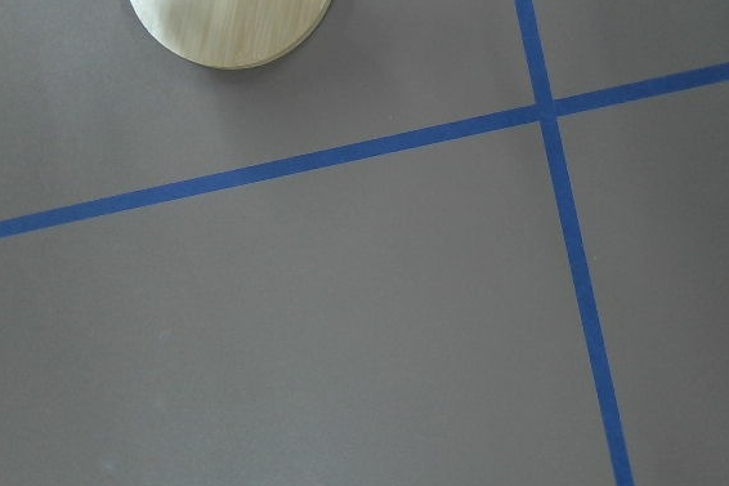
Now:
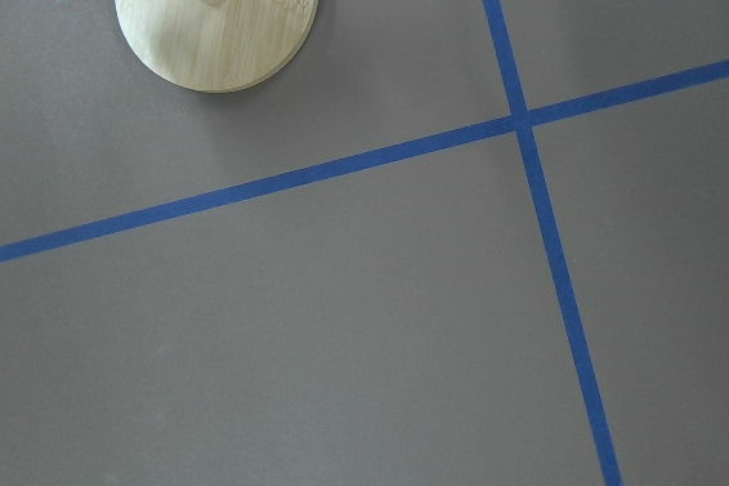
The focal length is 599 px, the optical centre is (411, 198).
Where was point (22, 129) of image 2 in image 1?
[21, 100]
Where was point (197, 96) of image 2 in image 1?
[207, 72]
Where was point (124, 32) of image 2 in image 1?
[132, 2]
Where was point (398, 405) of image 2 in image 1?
[407, 400]
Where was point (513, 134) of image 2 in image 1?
[536, 124]
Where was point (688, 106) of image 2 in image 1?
[720, 102]
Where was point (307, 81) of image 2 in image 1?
[323, 61]
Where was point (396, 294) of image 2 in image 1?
[408, 286]
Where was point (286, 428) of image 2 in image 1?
[290, 420]
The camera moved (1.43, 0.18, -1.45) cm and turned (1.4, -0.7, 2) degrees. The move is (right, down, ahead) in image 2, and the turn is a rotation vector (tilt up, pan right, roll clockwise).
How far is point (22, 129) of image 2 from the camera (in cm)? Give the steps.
Same point in image 1: (21, 100)
Lens distortion: small
With the camera's turn undone = (21, 100) rotated by (-1.4, 0.7, -2) degrees = (30, 129)
Shift in x = 30 − 22 = 8 px, too small to triangulate
Depth ≈ 38.3 cm
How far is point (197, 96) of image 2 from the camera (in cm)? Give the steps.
Same point in image 1: (207, 72)
Lens distortion: small
With the camera's turn undone = (207, 72) rotated by (-1.4, 0.7, -2) degrees = (212, 95)
Shift in x = 212 − 197 = 15 px
Pixels from centre = 212 − 411 = -199 px
Depth = (focal length × move right − pixels from centre × move ahead) ÷ shift = (599 × 1.43 − (-199) × (-1.45)) ÷ 15 = (856.57 − 288.55) ÷ 15 = 568.02 ÷ 15 = 37.9 cm
